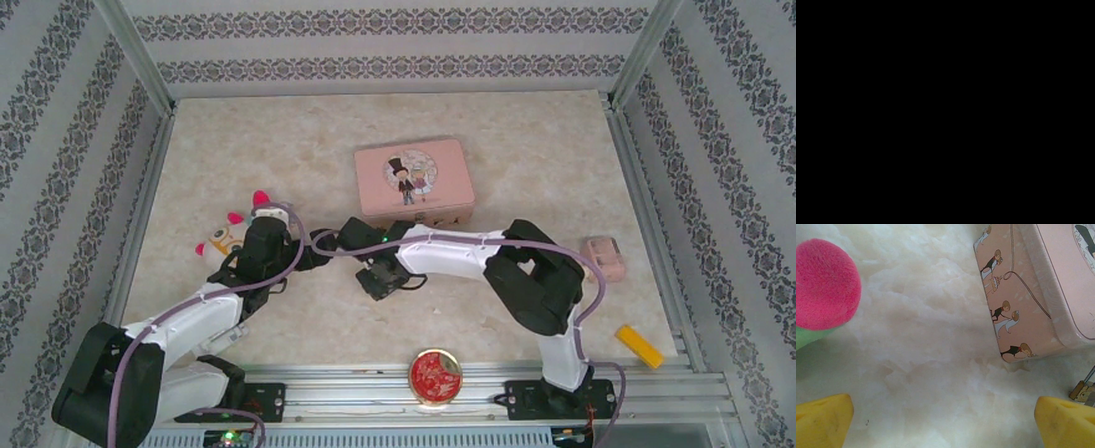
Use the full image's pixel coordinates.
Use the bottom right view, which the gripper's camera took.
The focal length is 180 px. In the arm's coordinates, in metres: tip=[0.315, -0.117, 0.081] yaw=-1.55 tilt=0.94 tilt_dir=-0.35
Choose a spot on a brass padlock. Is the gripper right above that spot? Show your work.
Brass padlock: at (1082, 389)
Spot straight below the gripper: (906, 407)
Offset right in the picture: about 0.211 m
Offset up in the picture: about 0.025 m
Picture right, in the arm's axes = (cos(yaw), sin(yaw)) = (cos(-1.55), sin(-1.55)) = (0.021, -1.000)
Picture up, in the arm's axes = (-sin(yaw), cos(yaw)) = (1.000, 0.021)
Move = offset right * picture right + offset up * picture up = 0.211 * (0.021, -1.000) + 0.025 * (1.000, 0.021) = (0.029, -0.210) m
Target = tip + move = (0.315, -0.117) + (0.029, -0.210) = (0.344, -0.327) m
Distance to move = sqrt(0.029^2 + (-0.210)^2) = 0.212 m
Lined up (within 0.02 m)? 0.212 >= 0.02, so no
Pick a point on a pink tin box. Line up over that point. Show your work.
Pink tin box: at (1039, 289)
Spot straight below the gripper: (906, 407)
Offset right in the picture: about 0.091 m
Offset up in the picture: about 0.099 m
Picture right, in the arm's axes = (cos(yaw), sin(yaw)) = (cos(-1.55), sin(-1.55)) = (0.021, -1.000)
Picture up, in the arm's axes = (-sin(yaw), cos(yaw)) = (1.000, 0.021)
Move = offset right * picture right + offset up * picture up = 0.091 * (0.021, -1.000) + 0.099 * (1.000, 0.021) = (0.101, -0.089) m
Target = tip + move = (0.315, -0.117) + (0.101, -0.089) = (0.416, -0.206) m
Distance to move = sqrt(0.101^2 + (-0.089)^2) = 0.135 m
Lined up to begin with (within 0.02 m)? 0.135 >= 0.02, so no
